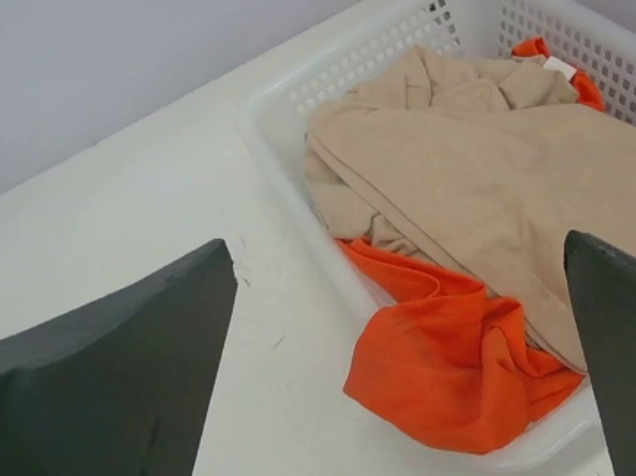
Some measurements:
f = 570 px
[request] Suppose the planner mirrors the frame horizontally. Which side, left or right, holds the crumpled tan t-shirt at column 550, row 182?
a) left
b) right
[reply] a
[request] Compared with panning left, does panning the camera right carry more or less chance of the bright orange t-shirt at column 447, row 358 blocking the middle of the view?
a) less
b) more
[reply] b
